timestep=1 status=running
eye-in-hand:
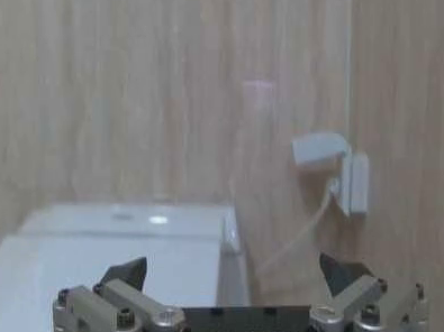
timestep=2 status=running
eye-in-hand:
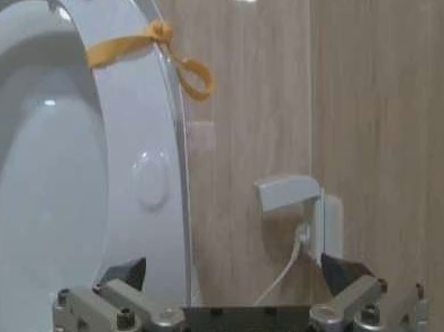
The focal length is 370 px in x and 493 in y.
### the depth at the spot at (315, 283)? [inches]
30.7

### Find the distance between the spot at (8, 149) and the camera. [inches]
18.7

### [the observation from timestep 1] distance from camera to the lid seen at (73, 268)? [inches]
21.8

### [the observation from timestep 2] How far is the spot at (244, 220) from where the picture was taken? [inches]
31.2

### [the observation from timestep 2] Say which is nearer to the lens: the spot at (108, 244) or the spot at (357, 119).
spot at (108, 244)

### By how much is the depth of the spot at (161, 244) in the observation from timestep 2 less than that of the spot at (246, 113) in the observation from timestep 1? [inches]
20.2

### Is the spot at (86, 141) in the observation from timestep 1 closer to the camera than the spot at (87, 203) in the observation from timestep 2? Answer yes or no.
No

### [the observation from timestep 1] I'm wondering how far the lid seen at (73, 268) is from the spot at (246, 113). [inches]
19.7

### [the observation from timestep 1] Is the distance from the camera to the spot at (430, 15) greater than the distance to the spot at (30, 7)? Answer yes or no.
No

